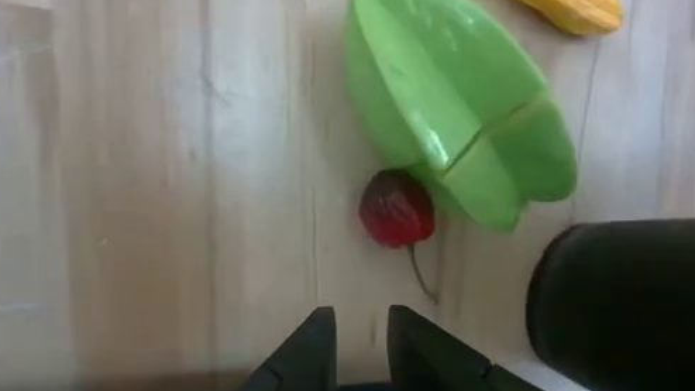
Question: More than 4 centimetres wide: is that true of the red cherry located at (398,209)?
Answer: nope

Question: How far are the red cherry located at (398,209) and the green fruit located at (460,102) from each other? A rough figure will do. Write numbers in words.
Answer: four centimetres

